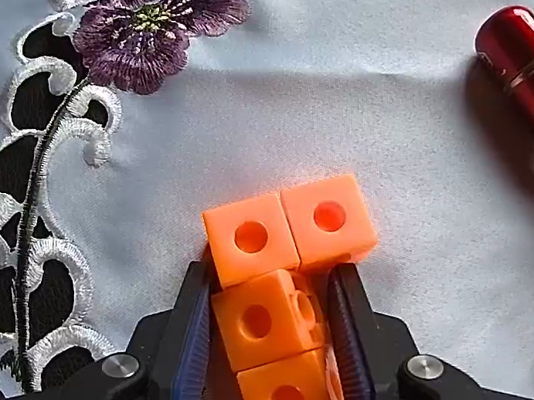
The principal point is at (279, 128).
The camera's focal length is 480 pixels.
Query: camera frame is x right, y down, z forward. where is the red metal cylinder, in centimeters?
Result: (8.3, -3.3, 14.1)
